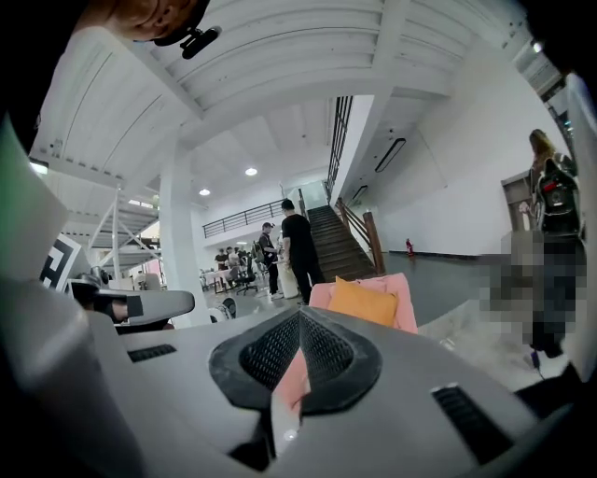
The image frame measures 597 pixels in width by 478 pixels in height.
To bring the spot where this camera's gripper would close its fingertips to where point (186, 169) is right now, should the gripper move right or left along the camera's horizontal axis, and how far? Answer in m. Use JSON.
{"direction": "left", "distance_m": 1.247}

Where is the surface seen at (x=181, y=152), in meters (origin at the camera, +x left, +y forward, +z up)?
(1.313, 1.135, 0.936)

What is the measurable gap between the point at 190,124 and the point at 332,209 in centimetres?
527.5

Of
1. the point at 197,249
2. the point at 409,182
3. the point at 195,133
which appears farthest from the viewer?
the point at 197,249

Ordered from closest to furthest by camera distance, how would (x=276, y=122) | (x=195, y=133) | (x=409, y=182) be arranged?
(x=195, y=133) < (x=409, y=182) < (x=276, y=122)

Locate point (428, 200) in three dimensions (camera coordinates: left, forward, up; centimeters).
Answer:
(-250.4, 213.3, 72.3)

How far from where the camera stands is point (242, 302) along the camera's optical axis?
2.847m

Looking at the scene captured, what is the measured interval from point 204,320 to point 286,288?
164.8 cm

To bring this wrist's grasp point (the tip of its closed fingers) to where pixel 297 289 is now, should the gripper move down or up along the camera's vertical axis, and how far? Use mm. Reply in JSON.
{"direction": "down", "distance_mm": 968}

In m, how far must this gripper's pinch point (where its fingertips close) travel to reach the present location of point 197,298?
1.454

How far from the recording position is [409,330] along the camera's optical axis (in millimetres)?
471

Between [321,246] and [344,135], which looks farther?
[321,246]

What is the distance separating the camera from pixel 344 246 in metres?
3.582

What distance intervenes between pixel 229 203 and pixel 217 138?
3.416 m

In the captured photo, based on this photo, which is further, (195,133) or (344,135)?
(344,135)

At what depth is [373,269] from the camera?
267.5 centimetres

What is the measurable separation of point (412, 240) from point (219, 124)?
4.240 metres

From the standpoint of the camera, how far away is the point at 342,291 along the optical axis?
0.738 metres

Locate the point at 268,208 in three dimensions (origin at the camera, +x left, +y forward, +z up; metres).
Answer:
(1.547, 6.608, 1.383)

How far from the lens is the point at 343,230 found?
421.4cm

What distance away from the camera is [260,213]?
6582mm

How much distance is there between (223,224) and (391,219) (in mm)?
7119

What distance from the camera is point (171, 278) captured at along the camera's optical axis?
95.3cm

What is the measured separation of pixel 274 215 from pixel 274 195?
3.404 feet

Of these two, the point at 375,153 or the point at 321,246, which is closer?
the point at 375,153

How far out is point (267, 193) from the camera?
675.5cm

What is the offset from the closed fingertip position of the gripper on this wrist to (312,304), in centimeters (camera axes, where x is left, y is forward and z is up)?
(-9.2, 77.7, -39.8)
